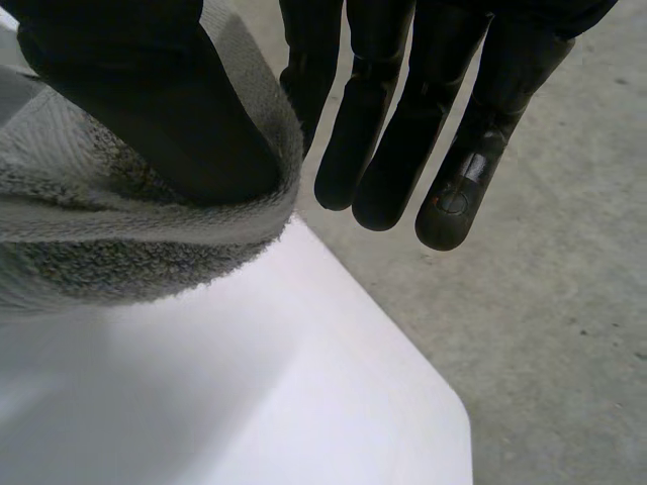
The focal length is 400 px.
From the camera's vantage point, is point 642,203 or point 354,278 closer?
point 642,203

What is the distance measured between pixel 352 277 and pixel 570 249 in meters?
0.317

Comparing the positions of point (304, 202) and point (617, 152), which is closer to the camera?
point (617, 152)

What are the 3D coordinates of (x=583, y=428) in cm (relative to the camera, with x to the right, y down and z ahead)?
(39.9, 28.7, 59.6)

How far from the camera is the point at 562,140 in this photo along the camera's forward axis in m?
0.524

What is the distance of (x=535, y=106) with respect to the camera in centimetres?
52.5

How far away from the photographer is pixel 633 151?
50.2 centimetres

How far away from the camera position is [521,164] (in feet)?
1.791

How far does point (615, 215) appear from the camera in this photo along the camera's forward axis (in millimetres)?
524

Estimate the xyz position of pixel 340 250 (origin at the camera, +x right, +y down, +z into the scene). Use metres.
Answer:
(0.033, 0.018, 0.658)

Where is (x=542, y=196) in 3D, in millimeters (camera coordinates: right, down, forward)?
(307, -59, 546)

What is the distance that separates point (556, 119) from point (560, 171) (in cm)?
6.8

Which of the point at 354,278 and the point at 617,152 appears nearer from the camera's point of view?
the point at 617,152

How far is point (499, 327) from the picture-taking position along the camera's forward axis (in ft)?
1.979

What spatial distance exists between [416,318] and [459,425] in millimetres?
166

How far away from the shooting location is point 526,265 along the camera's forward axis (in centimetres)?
57.3

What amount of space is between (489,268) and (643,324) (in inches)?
8.33

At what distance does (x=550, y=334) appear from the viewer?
1.911ft

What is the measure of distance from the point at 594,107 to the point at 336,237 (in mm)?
396

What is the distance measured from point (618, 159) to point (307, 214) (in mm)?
438

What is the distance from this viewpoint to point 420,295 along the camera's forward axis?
63.2 centimetres
